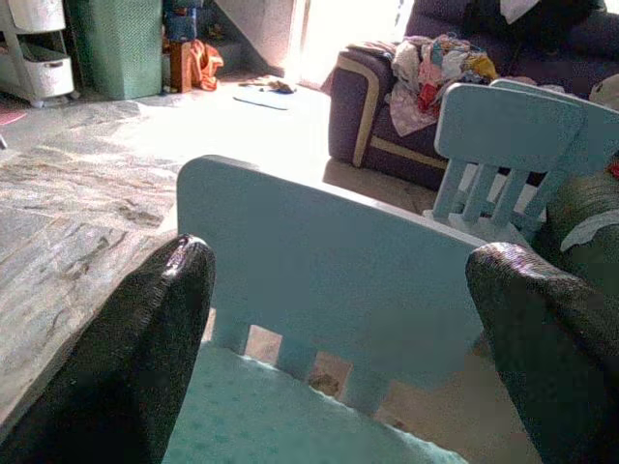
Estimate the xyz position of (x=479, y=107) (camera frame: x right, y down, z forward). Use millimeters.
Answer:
(413, -294, 960)

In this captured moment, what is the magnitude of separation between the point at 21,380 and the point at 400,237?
35.84 inches

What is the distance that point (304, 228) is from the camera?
1.365ft

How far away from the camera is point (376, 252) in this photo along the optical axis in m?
0.40

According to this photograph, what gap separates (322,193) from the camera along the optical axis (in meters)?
0.40

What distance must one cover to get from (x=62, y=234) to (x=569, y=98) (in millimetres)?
1484

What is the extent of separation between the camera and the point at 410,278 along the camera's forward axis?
1.312ft

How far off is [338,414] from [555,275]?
38.6cm

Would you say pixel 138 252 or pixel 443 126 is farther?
pixel 138 252

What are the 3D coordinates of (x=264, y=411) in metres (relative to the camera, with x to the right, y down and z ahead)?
(-0.045, 0.184, 0.397)

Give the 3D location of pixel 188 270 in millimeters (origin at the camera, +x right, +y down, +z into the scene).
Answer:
(-25, 9, 81)

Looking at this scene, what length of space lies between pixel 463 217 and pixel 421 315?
0.80 metres

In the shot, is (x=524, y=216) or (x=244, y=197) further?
(x=524, y=216)

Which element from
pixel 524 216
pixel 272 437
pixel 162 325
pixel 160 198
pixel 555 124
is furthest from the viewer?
pixel 160 198

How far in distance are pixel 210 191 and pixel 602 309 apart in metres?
0.40

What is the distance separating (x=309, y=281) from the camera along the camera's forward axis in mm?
436

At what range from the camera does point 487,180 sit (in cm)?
109.2

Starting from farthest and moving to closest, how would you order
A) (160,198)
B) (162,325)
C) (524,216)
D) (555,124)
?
(160,198) → (524,216) → (555,124) → (162,325)

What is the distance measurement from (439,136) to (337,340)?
72.8 centimetres

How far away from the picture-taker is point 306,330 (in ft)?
1.52

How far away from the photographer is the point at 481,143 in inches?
39.83

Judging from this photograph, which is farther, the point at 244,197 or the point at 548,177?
the point at 548,177

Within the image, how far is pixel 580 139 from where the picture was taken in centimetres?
102.9
